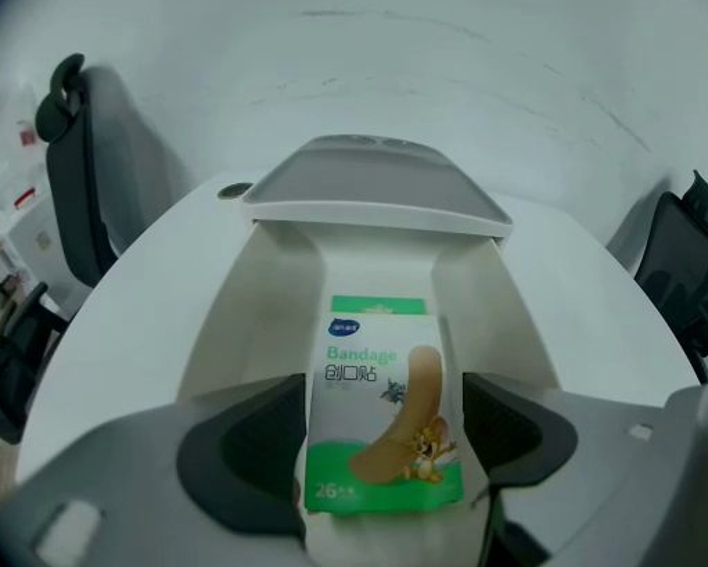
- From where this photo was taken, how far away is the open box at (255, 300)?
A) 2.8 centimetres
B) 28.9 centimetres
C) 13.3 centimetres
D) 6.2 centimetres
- C
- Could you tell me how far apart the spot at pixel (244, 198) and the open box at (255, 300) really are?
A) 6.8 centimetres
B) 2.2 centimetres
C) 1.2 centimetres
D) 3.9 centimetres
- A
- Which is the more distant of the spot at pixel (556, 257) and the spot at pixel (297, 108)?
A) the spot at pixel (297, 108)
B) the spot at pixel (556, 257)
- A
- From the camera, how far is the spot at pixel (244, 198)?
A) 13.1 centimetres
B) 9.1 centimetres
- A
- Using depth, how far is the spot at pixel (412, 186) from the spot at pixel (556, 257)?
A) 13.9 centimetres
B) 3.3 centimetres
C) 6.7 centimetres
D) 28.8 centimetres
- D
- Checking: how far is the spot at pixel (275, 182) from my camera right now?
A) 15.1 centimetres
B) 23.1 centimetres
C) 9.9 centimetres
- A
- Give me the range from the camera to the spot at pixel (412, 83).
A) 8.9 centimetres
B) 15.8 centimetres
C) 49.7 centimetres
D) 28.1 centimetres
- D
